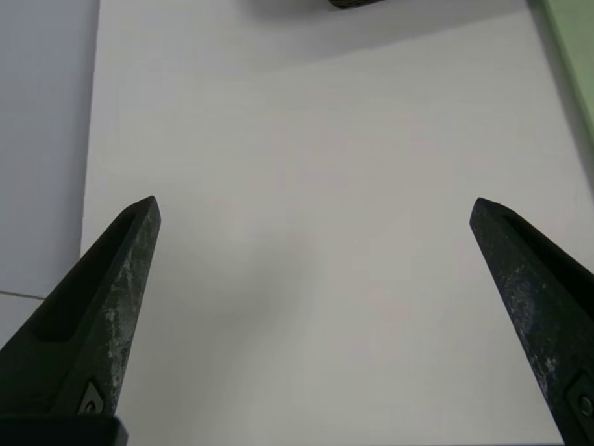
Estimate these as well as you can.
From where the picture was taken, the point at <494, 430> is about 10.5 inches away.
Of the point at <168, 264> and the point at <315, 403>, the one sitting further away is the point at <168, 264>.
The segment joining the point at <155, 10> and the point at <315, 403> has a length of 16.9 inches.
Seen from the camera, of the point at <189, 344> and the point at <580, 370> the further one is the point at <189, 344>.
